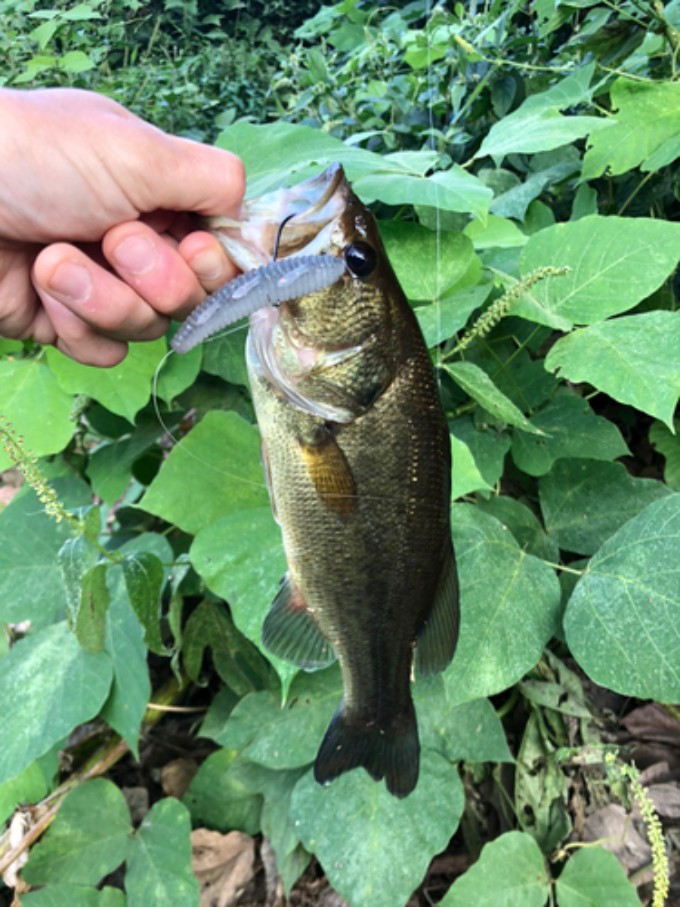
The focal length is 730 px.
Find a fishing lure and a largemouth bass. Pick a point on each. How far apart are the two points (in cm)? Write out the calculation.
Fishing lure: at (258, 294), depth ~ 23.7 cm
Largemouth bass: at (354, 476), depth ~ 29.9 cm
Gap in the image plane ~ 6.9 cm
Depth gap = 29.9 - 23.7 = 6.2 cm
Straight-line distance = sqrt(gap in the image plane**2 + depth gap**2) = sqrt(6.9**2 + 6.2**2) = 9.3 cm
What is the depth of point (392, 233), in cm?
43.5
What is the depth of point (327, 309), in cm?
28.8
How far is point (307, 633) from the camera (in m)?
0.339
